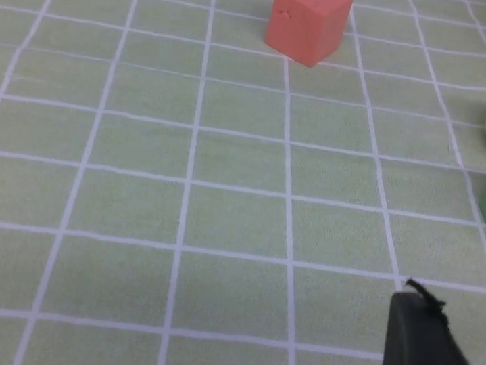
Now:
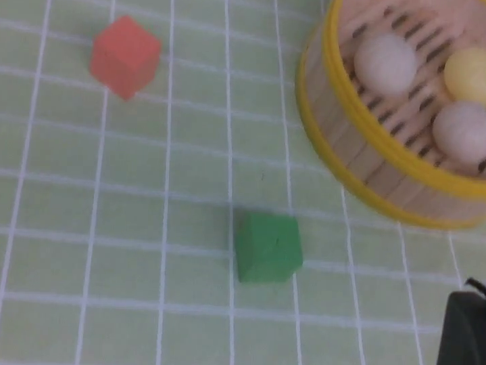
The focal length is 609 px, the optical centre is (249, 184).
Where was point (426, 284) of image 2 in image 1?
out of view
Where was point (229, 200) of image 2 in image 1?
[460, 166]
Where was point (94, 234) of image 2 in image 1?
[292, 191]
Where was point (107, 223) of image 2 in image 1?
[305, 180]
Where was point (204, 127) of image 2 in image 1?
[408, 94]
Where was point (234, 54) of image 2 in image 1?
[427, 33]
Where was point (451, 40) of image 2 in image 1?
out of view
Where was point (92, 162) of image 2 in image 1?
[278, 120]
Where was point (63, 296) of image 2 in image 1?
[260, 258]
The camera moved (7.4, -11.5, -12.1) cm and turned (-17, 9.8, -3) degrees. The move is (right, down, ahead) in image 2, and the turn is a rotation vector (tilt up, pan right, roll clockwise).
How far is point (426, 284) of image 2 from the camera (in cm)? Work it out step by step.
Same point in image 1: out of view, so can't triangulate
Depth: about 47.3 cm
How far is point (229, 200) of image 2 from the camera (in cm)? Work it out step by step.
Same point in image 1: (460, 166)
Lens distortion: small
Corrected for the turn = (460, 166) rotated by (17, -9.8, 3) degrees = (361, -9)
Disparity in y = -9 - 200 = -209 px
Pixels from centre = -9 - 184 = -193 px
Depth = (focal length * move down - pixels from centre * move ahead) / disparity = (609 * (-11.5) - (-193) * (-12.1)) / (-209) = (-7003.5 - 2335.3) / (-209) = -9338.8 / (-209) = 44.7 cm
